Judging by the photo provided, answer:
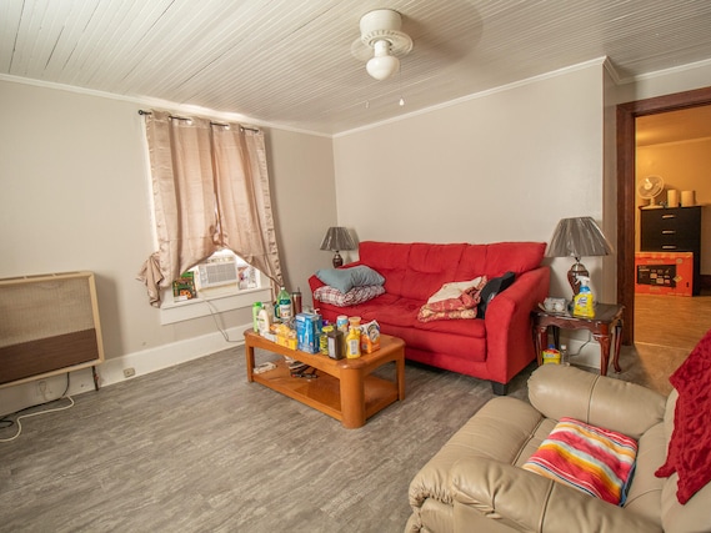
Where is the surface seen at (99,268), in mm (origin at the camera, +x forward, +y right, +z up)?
(3018, -2070, -21)

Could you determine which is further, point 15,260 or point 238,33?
point 15,260

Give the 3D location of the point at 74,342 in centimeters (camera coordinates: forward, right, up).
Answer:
(271, -204, -55)

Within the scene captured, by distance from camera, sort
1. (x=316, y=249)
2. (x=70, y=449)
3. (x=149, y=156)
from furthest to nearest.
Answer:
(x=316, y=249) → (x=149, y=156) → (x=70, y=449)

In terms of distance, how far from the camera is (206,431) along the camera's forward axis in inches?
91.1

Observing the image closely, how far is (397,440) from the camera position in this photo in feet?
7.03

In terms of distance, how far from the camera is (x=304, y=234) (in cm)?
450

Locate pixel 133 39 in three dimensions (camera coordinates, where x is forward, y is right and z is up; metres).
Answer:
(2.21, -1.32, 1.34)

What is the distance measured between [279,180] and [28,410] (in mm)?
2942

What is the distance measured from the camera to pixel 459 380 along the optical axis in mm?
2895

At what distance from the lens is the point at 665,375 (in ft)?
9.38

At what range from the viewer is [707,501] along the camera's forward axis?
74 centimetres

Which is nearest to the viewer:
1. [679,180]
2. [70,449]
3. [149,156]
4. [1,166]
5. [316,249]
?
[70,449]

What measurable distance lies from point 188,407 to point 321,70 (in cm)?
261

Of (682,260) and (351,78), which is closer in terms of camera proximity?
(351,78)

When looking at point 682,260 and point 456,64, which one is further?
point 682,260

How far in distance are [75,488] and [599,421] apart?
94.5 inches

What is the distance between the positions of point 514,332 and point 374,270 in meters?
1.75

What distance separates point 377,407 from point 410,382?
529mm

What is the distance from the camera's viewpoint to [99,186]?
3008 mm

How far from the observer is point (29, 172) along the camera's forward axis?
8.86ft

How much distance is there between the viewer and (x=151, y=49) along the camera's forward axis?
2340 mm

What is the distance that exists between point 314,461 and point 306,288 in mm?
2697
